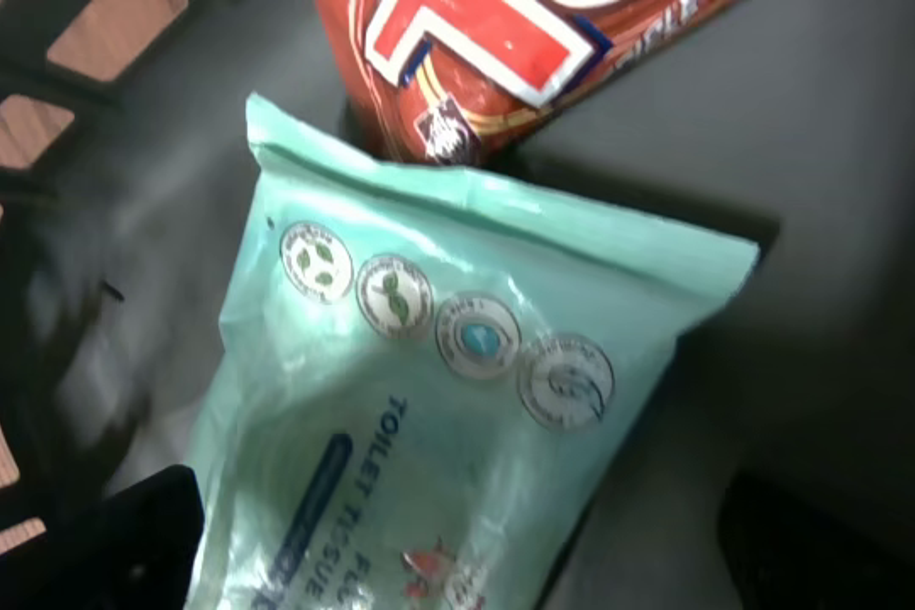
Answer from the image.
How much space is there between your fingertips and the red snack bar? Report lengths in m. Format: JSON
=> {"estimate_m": 0.070}
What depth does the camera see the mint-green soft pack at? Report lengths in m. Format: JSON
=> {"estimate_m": 0.084}
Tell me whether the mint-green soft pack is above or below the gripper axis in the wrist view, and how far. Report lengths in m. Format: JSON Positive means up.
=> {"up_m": 0.035}
